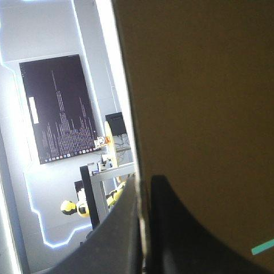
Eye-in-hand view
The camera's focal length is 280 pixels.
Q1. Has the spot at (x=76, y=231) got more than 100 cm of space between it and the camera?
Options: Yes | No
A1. Yes

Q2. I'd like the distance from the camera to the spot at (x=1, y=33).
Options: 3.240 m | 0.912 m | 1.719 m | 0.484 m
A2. 3.240 m

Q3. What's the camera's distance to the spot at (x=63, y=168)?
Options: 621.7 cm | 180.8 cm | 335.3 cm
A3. 335.3 cm

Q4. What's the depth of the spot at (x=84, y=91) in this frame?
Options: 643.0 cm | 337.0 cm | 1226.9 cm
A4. 337.0 cm

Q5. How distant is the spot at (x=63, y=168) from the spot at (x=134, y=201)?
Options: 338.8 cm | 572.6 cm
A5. 338.8 cm

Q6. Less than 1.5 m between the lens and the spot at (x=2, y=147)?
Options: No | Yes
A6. No

